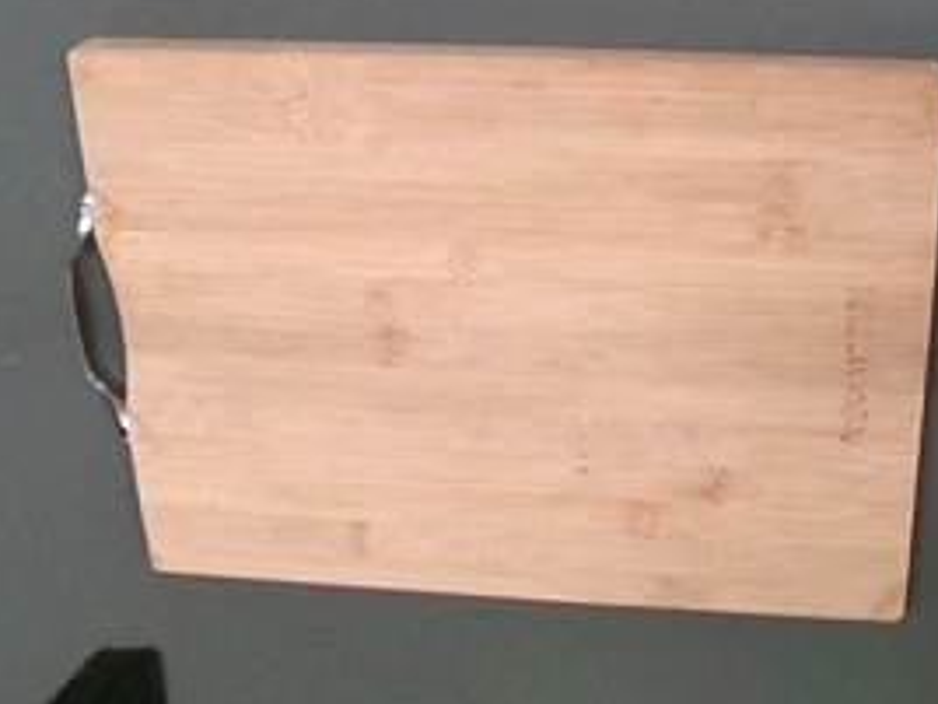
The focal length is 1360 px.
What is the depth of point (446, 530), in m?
0.575
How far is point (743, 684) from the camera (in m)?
0.601
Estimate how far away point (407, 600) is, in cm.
60.4
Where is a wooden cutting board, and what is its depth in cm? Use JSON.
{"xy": [526, 327], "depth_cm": 53.5}
